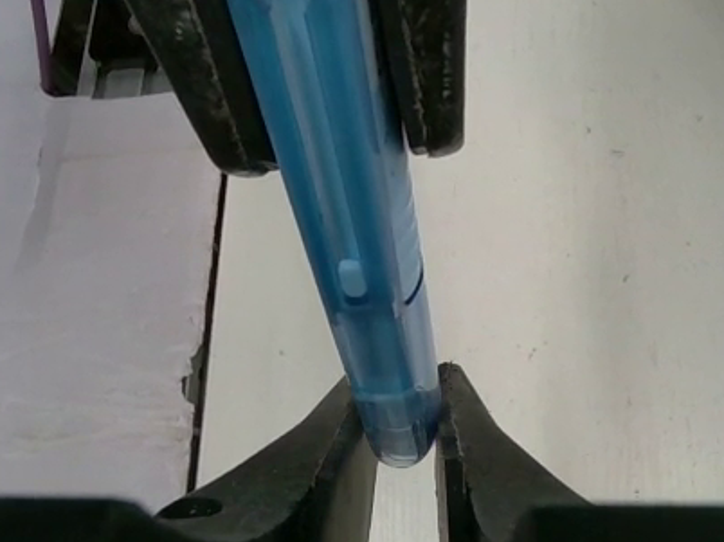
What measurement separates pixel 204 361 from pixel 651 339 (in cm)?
21.2

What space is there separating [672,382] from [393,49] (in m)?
0.275

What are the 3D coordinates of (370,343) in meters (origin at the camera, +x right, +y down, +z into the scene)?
(0.001, 0.009, 0.091)

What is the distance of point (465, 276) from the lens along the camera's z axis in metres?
0.338

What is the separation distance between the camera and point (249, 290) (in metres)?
0.359

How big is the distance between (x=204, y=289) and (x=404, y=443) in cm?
27.0

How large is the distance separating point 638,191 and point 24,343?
12.58 inches

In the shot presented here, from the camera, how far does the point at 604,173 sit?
0.341 metres

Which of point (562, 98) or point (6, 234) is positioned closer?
point (562, 98)

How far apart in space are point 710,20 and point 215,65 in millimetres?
369

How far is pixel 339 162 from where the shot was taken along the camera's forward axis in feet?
0.241

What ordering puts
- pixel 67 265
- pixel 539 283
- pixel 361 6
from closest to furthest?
pixel 361 6 → pixel 539 283 → pixel 67 265

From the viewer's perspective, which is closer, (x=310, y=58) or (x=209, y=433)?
(x=310, y=58)

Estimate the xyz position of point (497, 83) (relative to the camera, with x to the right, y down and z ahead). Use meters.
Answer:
(0.073, -0.099, 0.373)

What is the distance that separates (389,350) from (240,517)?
3.0 cm

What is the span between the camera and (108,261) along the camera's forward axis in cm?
38.4

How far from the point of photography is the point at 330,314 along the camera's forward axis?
0.296 feet

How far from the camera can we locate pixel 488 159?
0.358m

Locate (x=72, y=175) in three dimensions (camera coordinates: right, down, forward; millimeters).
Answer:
(-159, -52, 412)

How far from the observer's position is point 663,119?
344mm

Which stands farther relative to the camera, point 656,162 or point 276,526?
point 656,162

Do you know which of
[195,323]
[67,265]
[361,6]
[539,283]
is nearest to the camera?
[361,6]

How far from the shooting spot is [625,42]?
0.366m
